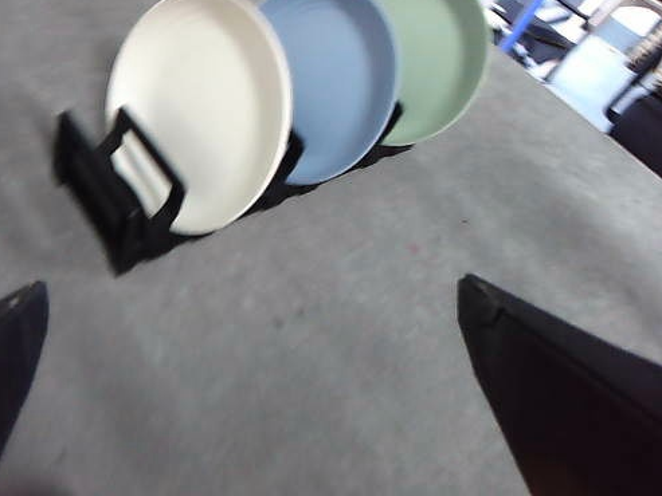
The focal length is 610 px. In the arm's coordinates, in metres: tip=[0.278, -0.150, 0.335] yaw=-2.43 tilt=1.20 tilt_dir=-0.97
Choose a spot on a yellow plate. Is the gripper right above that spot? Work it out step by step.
Yellow plate: at (202, 109)
Where the gripper would land: below the image
Gap right in the image ≈ 0.012 m
Gap up in the image ≈ 0.357 m
Image right, in the arm's axes = (cos(yaw), sin(yaw)) = (cos(-2.43), sin(-2.43)) = (-0.757, -0.653)
Image up, in the arm's axes = (-sin(yaw), cos(yaw)) = (0.653, -0.757)
Move = gap right * image right + gap up * image up = 0.012 * (-0.757, -0.653) + 0.357 * (0.653, -0.757) = (0.224, -0.278) m
Target = tip + move = (0.278, -0.150) + (0.224, -0.278) = (0.502, -0.428) m
Distance to move = sqrt(0.224^2 + (-0.278)^2) = 0.357 m
Lined up (within 0.02 m)? 0.357 >= 0.02, so no
